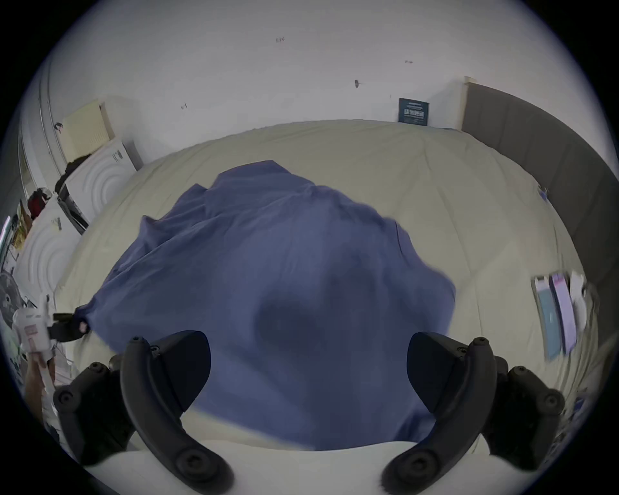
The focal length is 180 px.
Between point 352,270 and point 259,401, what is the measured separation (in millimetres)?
171

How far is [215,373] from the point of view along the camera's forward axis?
0.14 metres

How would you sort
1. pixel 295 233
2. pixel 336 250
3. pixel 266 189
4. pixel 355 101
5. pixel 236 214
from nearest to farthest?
pixel 336 250 < pixel 295 233 < pixel 236 214 < pixel 266 189 < pixel 355 101

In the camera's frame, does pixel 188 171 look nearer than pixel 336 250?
No

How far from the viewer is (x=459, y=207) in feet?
0.82

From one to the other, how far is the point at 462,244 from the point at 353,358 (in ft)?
0.72

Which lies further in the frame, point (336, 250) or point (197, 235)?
point (197, 235)

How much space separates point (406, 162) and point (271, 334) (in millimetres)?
429

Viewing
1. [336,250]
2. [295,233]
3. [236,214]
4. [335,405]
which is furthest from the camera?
[236,214]

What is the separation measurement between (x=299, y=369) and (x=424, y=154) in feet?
1.74

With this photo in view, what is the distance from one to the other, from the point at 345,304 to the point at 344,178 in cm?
24.2

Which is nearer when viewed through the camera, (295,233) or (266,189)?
(295,233)

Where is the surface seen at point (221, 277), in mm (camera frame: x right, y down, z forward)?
(-110, 38, 212)

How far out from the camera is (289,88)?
677 mm

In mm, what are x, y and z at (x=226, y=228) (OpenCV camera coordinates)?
(-128, -30, 262)

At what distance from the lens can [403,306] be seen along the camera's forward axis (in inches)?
6.74

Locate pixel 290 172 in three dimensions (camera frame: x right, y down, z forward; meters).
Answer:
(-0.041, -0.159, 0.366)

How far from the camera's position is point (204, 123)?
2.623ft

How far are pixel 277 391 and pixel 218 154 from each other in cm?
69.7

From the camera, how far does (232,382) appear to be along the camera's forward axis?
140mm

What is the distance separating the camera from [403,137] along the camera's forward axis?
47.3cm

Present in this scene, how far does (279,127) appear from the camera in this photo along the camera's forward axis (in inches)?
26.66

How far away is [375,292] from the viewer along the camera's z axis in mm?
184
